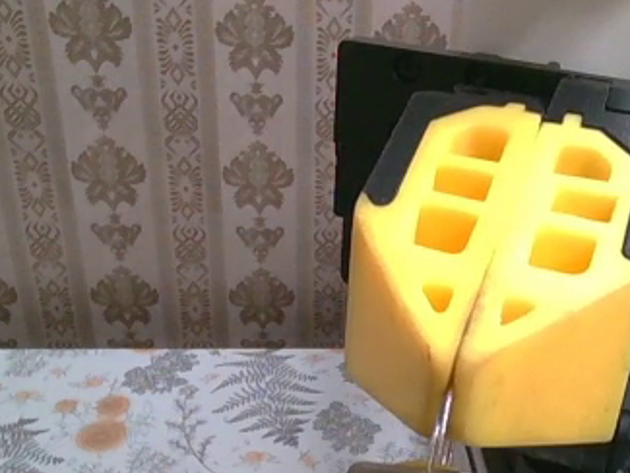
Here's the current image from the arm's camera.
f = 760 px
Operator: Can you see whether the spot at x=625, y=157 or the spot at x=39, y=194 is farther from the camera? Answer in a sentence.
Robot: The more distant is the spot at x=39, y=194.
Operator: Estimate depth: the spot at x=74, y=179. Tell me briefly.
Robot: Looks like 77.3cm.
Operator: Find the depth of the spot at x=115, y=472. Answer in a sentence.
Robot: It's 60.8cm away.
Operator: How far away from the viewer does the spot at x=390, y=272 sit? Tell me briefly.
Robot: Somewhere near 11.3cm.
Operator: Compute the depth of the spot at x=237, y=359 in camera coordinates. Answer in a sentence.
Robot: It's roughly 75.4cm from the lens.
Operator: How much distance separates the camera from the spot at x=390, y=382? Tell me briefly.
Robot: Close to 11.4cm.
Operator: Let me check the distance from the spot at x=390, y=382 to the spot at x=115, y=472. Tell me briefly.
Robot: Approximately 54.7cm.
